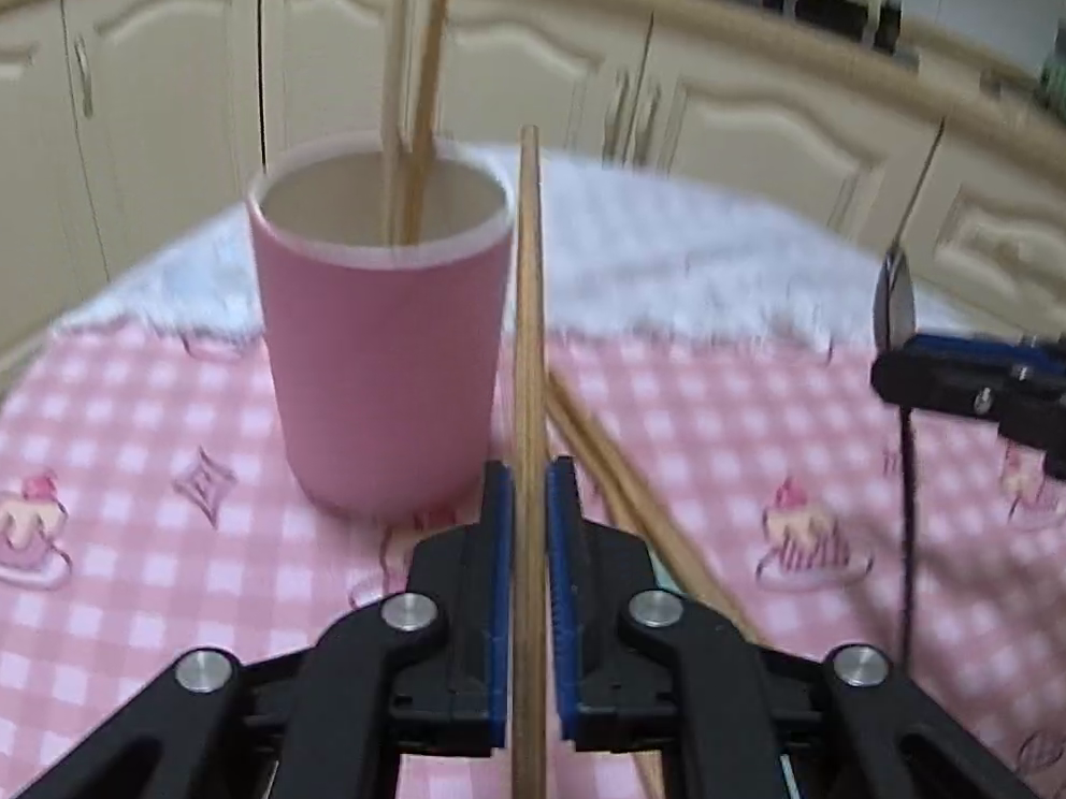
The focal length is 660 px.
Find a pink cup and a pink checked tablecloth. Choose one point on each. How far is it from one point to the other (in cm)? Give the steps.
Pink cup: pixel (379, 338), depth ≈ 17.6 cm
Pink checked tablecloth: pixel (109, 564), depth ≈ 18.6 cm
Gap in the image plane ≈ 13.2 cm
Depth gap = 18.6 - 17.6 = 1.0 cm
Distance = sqrt(gap in the image plane^2 + depth gap^2) = sqrt(13.2^2 + 1.0^2) = 13.2 cm
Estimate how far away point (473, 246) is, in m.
0.173
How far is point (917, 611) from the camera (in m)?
0.208
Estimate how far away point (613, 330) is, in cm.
32.3
